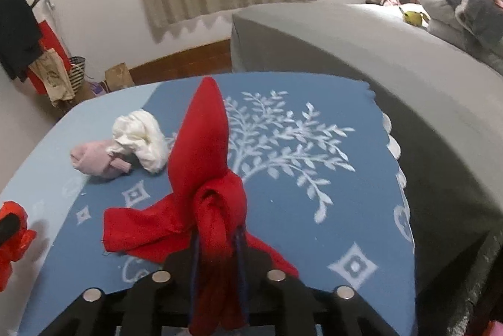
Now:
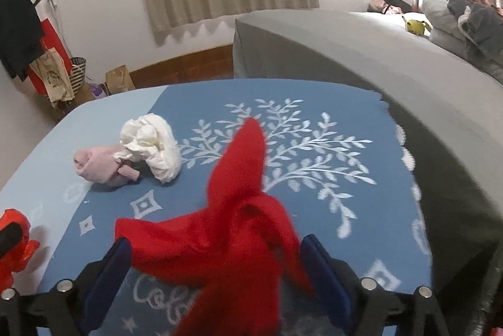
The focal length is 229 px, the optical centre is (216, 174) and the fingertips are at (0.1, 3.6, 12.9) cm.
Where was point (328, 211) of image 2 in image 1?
[305, 196]
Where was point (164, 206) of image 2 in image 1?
[152, 195]
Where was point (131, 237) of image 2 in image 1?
[118, 225]
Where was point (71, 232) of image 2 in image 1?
[68, 222]
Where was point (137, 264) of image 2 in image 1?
[124, 249]
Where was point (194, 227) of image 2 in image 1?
[168, 211]
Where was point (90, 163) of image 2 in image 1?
[85, 157]
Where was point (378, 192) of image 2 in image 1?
[358, 179]
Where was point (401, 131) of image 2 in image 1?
[387, 120]
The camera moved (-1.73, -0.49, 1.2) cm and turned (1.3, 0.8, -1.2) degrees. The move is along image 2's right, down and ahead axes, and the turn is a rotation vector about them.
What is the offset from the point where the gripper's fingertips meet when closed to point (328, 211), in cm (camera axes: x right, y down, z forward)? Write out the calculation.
Match in image 1: (305, 196)
Lens distortion: too large to triangulate
Estimated depth ≈ 15.2 cm
Right of the camera ≈ 8.2 cm
Down from the camera ≈ 2.7 cm
Offset = (right, down, depth) - fingertips = (8.2, 2.7, 15.2) - (0.1, 3.6, 12.9) = (8.1, -0.9, 2.3) cm
If I closed now, would that point be between the fingertips? no
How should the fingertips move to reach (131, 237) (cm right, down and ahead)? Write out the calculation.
Match in image 1: (118, 225)
Lens distortion: too large to triangulate
Estimated depth ≈ 13.8 cm
Right of the camera ≈ -5.6 cm
Down from the camera ≈ 4.1 cm
Offset = (right, down, depth) - fingertips = (-5.6, 4.1, 13.8) - (0.1, 3.6, 12.9) = (-5.7, 0.5, 0.9) cm
If I closed now, would that point be between the fingertips? no
